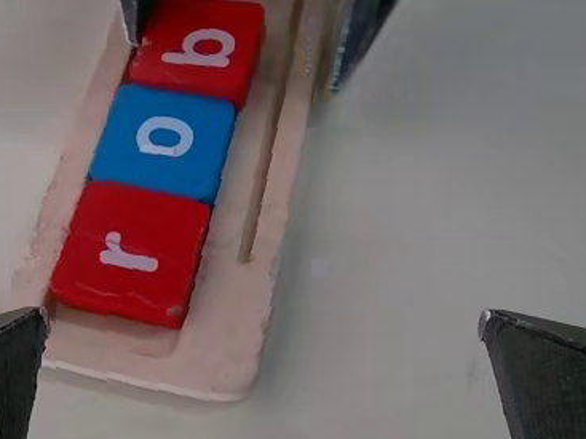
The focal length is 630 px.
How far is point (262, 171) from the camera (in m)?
0.17
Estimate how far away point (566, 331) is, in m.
0.08
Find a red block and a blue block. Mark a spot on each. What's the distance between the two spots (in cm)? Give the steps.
Red block: pixel (200, 45), depth ≈ 17.3 cm
Blue block: pixel (165, 141), depth ≈ 16.1 cm
Gap in the image plane ≈ 3.0 cm
Depth gap = 17.3 - 16.1 = 1.2 cm
Straight-line distance = sqrt(gap in the image plane^2 + depth gap^2) = sqrt(3.0^2 + 1.2^2) = 3.2 cm
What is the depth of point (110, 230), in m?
0.15
